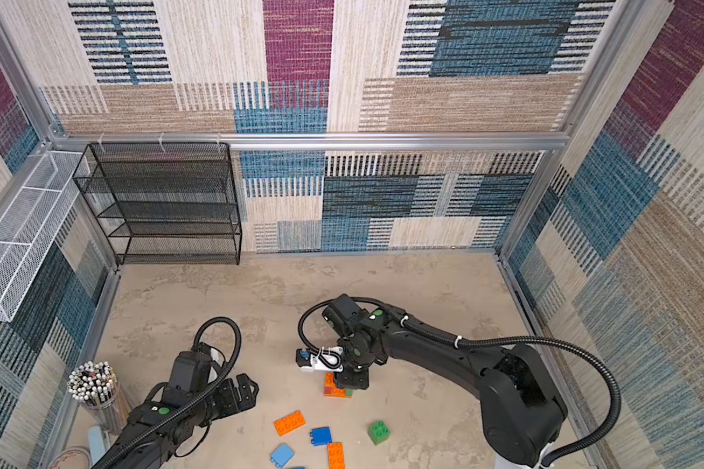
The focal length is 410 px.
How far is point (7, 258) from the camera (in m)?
0.760
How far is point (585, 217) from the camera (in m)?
0.927
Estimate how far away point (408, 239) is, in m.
1.245
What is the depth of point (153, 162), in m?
1.022
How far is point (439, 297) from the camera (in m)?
1.136
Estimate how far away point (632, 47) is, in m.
0.795
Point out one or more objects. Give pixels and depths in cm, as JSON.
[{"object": "orange lego brick upright", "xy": [336, 462], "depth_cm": 85.0}, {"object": "blue lego brick", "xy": [321, 436], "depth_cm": 88.6}, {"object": "black wire mesh shelf", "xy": [155, 202], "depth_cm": 111.9}, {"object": "white wire mesh basket", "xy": [0, 273], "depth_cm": 73.1}, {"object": "cup of pens", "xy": [93, 384], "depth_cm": 76.5}, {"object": "orange lego brick", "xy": [294, 421], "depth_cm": 90.0}]
